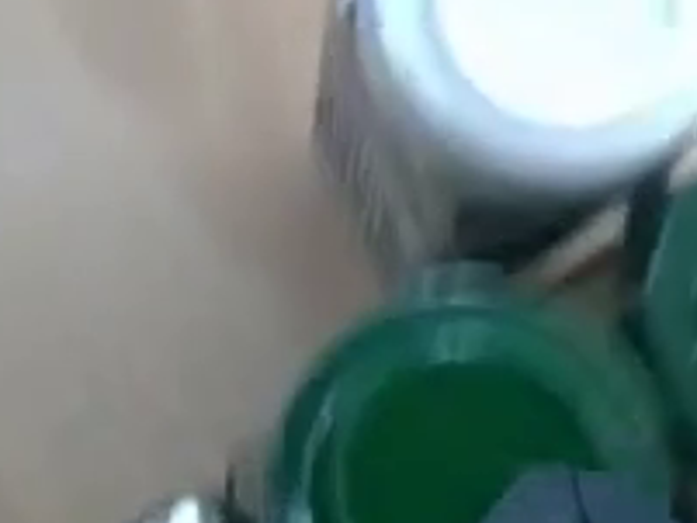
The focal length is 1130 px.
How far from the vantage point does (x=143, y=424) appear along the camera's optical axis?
222 mm

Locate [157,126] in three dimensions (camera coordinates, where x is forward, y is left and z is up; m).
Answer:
(0.234, 0.038, 0.027)

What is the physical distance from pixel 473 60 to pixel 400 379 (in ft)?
0.122

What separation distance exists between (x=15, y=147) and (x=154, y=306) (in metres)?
0.042

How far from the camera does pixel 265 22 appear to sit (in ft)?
0.785

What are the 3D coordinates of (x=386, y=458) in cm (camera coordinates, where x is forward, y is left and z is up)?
(11.8, -0.4, -2.1)

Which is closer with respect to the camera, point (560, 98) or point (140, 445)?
point (560, 98)

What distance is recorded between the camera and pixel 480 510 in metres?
0.117

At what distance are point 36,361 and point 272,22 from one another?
0.084 m

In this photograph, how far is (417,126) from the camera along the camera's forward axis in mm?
130

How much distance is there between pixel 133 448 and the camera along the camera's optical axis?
22.1 cm

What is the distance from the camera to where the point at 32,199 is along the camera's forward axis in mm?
229

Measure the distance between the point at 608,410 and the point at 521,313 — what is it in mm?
14

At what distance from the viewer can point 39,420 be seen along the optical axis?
0.725 ft

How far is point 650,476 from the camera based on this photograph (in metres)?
0.120

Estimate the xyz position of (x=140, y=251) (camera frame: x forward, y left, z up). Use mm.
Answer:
(228, 40, 2)

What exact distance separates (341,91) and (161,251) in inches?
2.73

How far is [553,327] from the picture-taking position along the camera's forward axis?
12.2 centimetres

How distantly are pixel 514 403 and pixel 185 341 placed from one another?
117 mm
